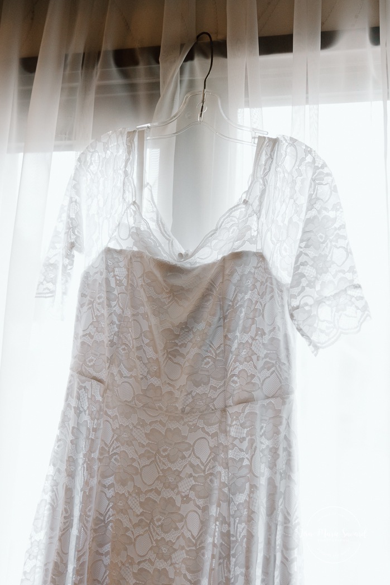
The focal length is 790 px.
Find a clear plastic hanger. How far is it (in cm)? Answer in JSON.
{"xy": [203, 116], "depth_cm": 157.5}
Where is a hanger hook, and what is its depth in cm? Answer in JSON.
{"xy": [211, 59], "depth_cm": 152.5}
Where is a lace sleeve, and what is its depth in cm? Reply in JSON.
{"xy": [326, 269], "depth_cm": 136.3}
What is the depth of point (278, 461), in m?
1.31
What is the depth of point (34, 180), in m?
1.70
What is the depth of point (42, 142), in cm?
172.2
